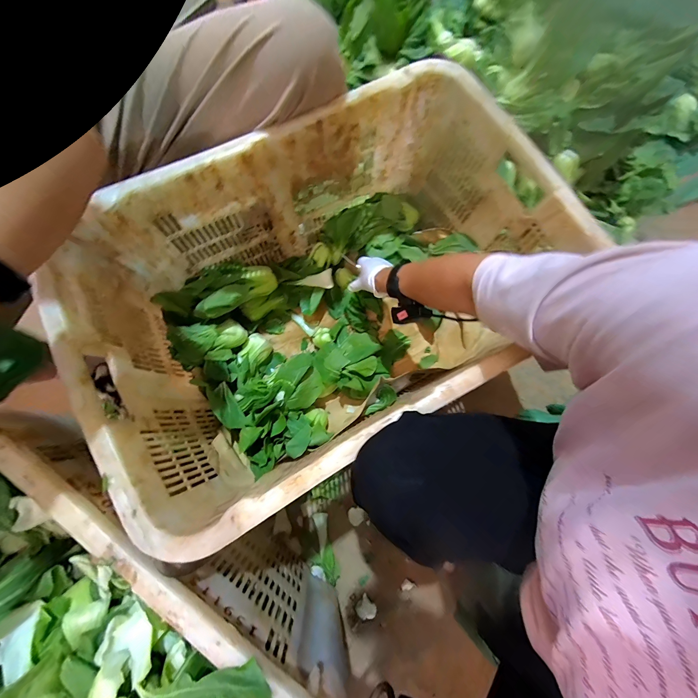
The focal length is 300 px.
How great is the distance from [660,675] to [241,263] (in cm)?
71.3

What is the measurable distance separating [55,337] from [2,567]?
0.263 meters

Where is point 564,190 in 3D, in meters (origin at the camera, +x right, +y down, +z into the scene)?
(0.302, -0.221, 0.416)

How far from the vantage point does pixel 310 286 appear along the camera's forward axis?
0.665 metres

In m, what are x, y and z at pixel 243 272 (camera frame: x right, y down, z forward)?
(-0.219, -0.157, 0.614)

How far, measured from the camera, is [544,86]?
0.580 metres

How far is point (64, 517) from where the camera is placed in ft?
1.000

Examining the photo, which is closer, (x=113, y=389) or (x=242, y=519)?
(x=242, y=519)

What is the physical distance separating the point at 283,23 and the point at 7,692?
2.422 feet

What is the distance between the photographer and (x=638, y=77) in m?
0.567

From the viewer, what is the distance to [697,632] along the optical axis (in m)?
0.158

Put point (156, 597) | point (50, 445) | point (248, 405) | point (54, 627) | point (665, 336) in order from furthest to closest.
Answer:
1. point (248, 405)
2. point (50, 445)
3. point (54, 627)
4. point (156, 597)
5. point (665, 336)

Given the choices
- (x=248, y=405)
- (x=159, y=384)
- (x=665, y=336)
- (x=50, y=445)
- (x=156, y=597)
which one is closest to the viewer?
(x=665, y=336)

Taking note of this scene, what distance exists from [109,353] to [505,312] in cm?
49.1

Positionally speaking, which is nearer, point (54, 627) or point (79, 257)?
point (54, 627)

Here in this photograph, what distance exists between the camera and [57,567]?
0.334 metres

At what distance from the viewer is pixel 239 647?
0.290 meters

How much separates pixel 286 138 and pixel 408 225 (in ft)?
1.072

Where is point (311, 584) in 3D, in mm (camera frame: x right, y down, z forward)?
(-72, 448, 566)

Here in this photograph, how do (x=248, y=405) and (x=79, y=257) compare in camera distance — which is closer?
(x=79, y=257)

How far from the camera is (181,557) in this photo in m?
0.295

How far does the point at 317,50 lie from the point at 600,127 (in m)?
0.578

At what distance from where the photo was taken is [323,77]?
39.4cm
